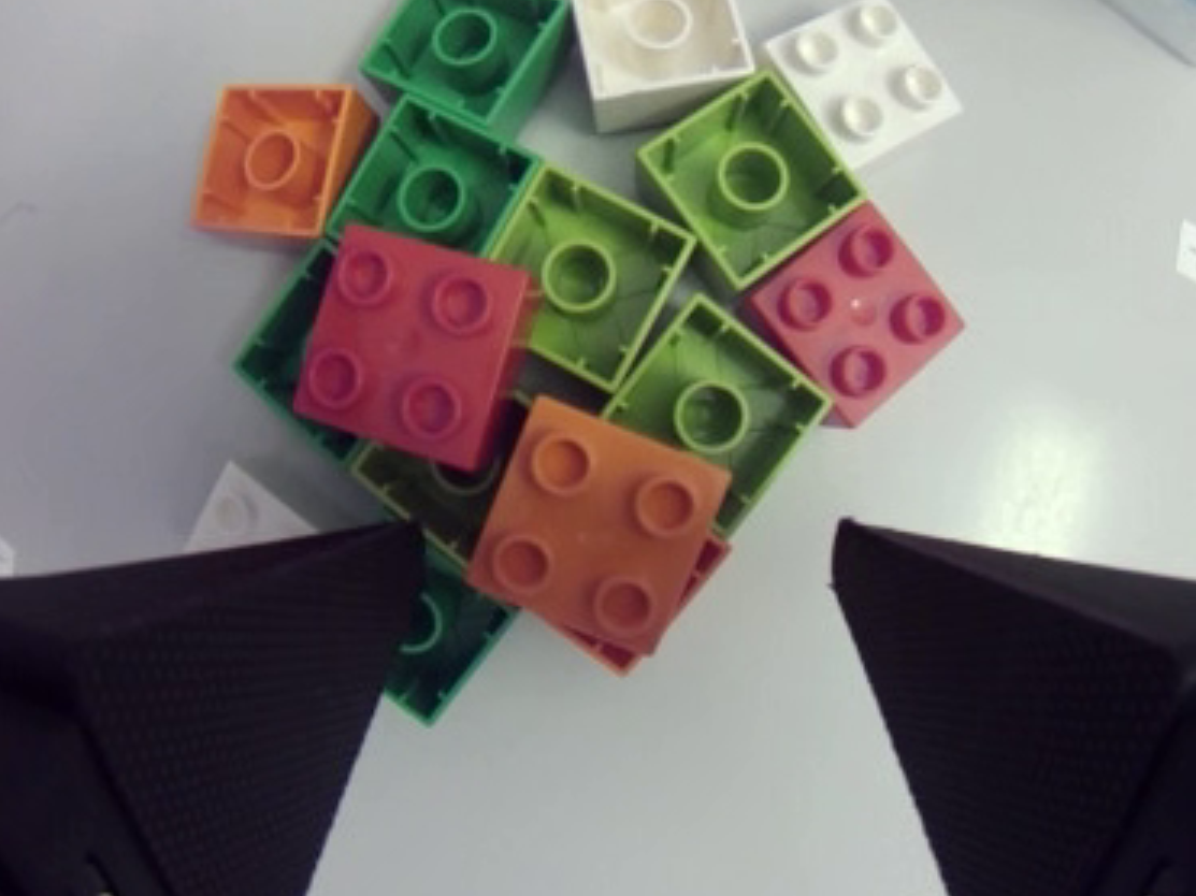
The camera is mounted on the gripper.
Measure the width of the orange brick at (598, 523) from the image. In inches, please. about 1.3 in
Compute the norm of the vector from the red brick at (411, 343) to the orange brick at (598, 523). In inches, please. about 1.5 in
